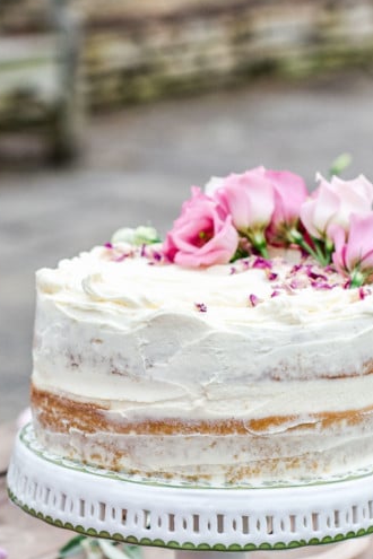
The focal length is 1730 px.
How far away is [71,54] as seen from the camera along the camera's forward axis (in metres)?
7.27

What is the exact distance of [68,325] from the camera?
5.62 feet

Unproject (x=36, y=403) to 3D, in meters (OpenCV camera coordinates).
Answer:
(-0.15, 0.13, 1.76)

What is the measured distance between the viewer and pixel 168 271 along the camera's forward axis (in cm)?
180

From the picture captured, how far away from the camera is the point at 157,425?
65.7 inches

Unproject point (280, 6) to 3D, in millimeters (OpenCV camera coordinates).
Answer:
(522, -1515, 9613)

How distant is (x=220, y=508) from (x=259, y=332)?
173mm

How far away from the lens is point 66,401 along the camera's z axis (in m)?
1.72

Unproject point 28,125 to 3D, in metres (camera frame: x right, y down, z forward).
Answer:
(-0.72, -0.70, 7.91)

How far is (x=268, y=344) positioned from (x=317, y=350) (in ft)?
0.16

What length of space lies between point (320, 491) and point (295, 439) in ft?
0.18

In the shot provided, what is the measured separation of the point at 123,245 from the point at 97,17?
6548 millimetres

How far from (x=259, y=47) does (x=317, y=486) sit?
7.99m

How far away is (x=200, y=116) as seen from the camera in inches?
335

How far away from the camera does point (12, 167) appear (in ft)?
24.2

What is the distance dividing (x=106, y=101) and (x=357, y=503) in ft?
23.0

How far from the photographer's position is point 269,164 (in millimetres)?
7369

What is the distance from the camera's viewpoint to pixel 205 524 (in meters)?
1.65
